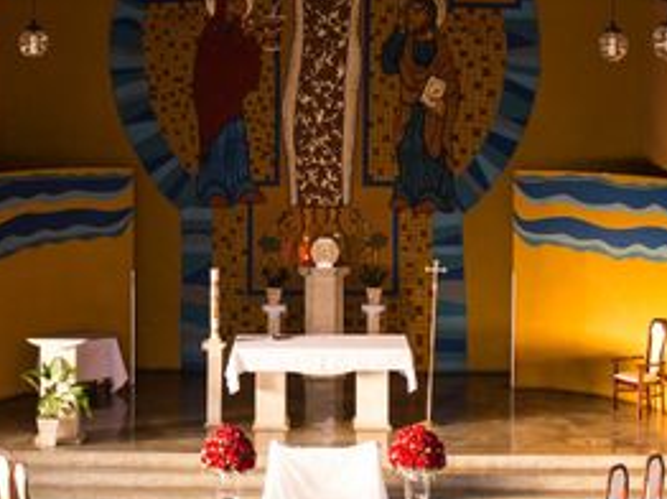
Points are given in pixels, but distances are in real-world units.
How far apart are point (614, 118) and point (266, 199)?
410cm

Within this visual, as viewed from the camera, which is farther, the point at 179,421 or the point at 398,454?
the point at 179,421

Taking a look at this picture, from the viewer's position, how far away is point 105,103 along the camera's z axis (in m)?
21.5

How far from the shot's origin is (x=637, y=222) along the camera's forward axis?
788 inches

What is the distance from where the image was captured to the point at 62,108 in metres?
21.5

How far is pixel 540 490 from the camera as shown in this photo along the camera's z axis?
57.5ft

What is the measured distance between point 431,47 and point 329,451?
22.4ft

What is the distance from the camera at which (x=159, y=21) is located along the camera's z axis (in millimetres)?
21494

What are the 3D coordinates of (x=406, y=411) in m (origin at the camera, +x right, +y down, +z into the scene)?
(0.75, 1.67, 19.76)

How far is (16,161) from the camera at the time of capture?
21455 mm

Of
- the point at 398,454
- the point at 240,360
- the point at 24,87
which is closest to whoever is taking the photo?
the point at 398,454

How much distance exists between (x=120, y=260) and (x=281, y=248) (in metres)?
1.87

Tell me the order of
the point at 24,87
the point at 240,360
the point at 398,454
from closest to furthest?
the point at 398,454 → the point at 240,360 → the point at 24,87

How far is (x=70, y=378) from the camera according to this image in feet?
58.6

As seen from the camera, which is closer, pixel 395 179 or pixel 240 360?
pixel 240 360

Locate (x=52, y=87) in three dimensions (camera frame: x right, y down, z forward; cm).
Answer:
(-321, -184, 2150)

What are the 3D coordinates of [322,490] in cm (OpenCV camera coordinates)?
(-10, 201, 1604)

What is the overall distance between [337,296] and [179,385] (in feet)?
6.73

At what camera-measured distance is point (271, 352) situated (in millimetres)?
18312

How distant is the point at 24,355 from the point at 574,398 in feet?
19.7

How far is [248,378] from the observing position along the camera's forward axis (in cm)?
2111

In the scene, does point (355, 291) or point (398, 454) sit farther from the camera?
point (355, 291)

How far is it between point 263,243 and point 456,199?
89.6 inches
